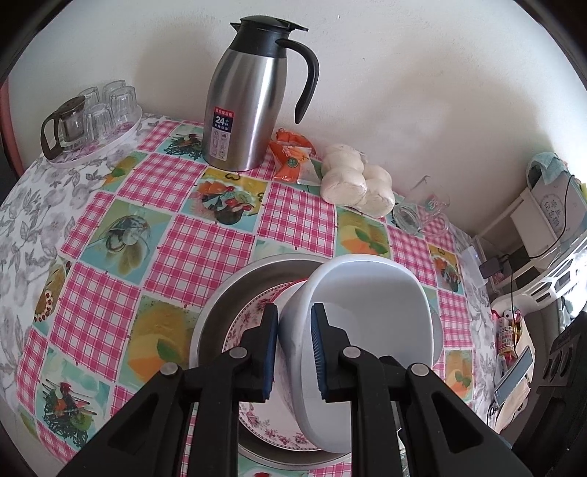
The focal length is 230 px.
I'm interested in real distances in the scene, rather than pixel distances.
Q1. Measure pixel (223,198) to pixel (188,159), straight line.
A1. 12.4 cm.

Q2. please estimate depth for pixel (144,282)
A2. 23.6 cm.

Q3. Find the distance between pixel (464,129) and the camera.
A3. 36.6 cm.

